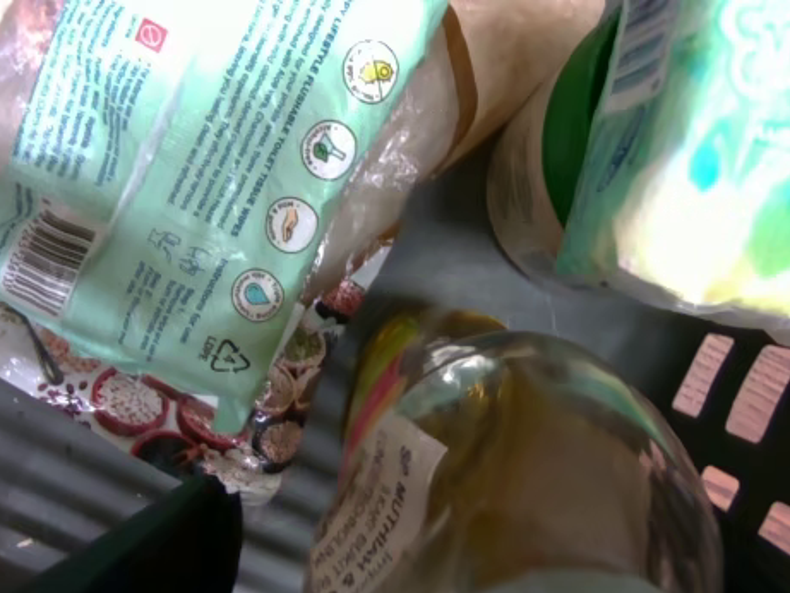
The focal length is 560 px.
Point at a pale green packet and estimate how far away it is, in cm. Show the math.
Pixel: (211, 101)
Endpoints: (37, 78), (331, 215)
Span in the image = √((331 − 37)² + (215 − 78)²) = 324 px
Physical span ≈ 6.8 cm
Depth = focal length × physical span ÷ span in the image = 560 × 6.8 ÷ 324 = 11.8 cm
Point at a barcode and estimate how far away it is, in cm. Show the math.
Pixel: (48, 256)
Endpoints: (18, 243), (78, 273)
Span in the image = √((78 − 18)² + (273 − 243)²) = 67 px
Physical span ≈ 1.5 cm
Depth = focal length × physical span ÷ span in the image = 560 × 1.5 ÷ 67 = 12.5 cm
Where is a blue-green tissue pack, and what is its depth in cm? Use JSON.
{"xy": [772, 199], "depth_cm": 7.7}
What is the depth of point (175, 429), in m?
0.164
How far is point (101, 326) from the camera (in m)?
0.133
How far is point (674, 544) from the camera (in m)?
0.067
